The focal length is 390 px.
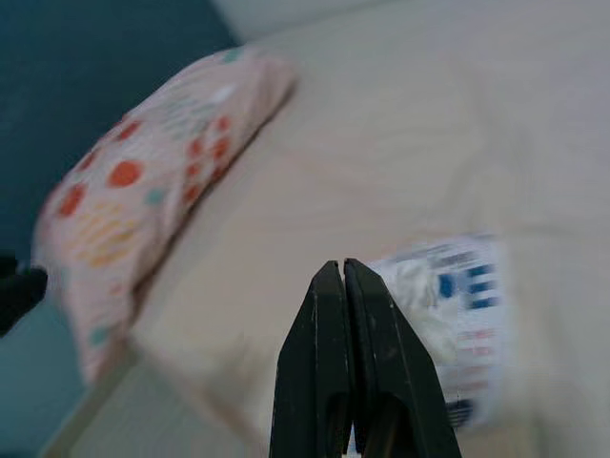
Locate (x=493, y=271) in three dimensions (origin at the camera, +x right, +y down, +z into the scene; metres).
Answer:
(0.167, 0.040, 0.344)

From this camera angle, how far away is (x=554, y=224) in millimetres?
379

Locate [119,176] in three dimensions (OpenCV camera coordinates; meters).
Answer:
(-0.306, -0.081, 0.637)

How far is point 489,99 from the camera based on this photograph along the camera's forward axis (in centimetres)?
53.5

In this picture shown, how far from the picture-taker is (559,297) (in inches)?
13.22

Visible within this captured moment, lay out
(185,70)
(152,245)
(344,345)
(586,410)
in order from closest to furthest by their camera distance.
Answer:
(344,345), (586,410), (152,245), (185,70)

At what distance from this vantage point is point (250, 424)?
16.26 inches

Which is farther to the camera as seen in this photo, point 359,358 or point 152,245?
point 152,245

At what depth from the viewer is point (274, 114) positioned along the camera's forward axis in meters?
0.80

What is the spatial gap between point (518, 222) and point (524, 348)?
0.452 feet

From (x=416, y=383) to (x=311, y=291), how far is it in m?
0.03

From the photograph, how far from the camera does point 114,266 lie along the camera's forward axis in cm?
60.0

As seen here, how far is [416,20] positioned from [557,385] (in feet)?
2.42

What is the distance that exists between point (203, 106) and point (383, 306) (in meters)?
0.69

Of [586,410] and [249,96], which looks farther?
[249,96]

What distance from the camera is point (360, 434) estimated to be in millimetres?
72

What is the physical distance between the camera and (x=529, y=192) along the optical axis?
1.359ft

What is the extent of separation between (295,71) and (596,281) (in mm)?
739

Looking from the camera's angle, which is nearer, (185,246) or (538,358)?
(538,358)

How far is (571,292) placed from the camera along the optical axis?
0.33 meters

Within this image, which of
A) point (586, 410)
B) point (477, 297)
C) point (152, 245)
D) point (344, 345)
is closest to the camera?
point (344, 345)

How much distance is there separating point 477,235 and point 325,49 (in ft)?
2.18

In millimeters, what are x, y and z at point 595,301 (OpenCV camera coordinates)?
(241, 62, 321)
